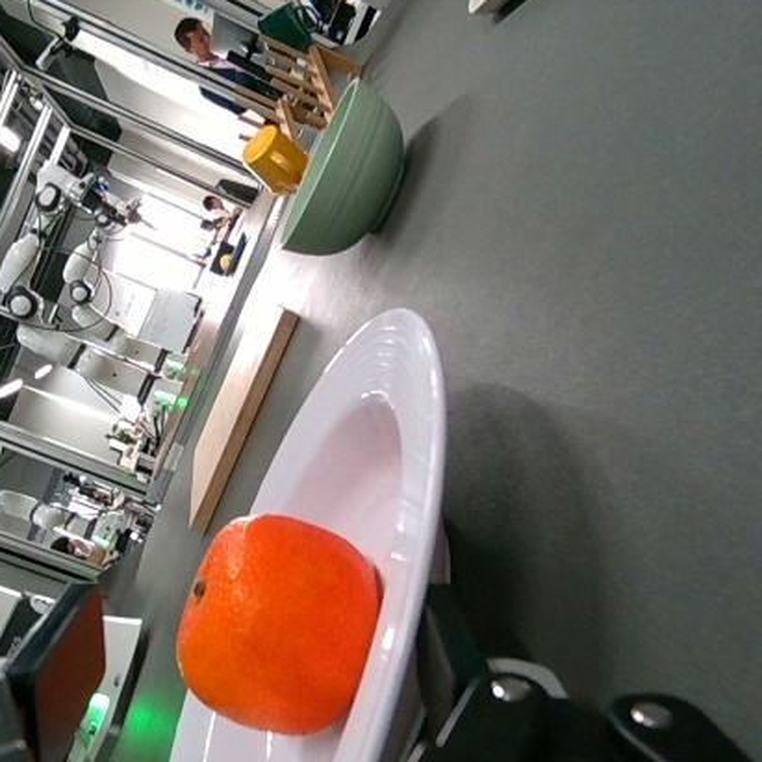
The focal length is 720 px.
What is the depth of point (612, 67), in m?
0.247
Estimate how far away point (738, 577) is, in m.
0.118
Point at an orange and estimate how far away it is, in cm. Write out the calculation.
Location: (280, 610)
Opposite edges: (245, 723), (311, 526)
Apparent size = sqrt((311 - 245)**2 + (723 - 526)**2) = 208 px
True size ~ 6.6 cm
Distance = focal length * true size / apparent size = 720 * 6.6 / 208 = 22.8 cm
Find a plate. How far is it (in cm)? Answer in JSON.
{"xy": [355, 471], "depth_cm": 28.8}
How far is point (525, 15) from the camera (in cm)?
37.7
